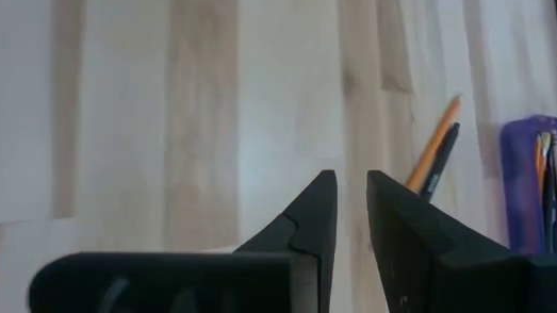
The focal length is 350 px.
tool tip to the pencil seen at <443, 126> along axis: 218 mm
L/R of the pencil seen at <443, 126> w.r.t. gripper: Right
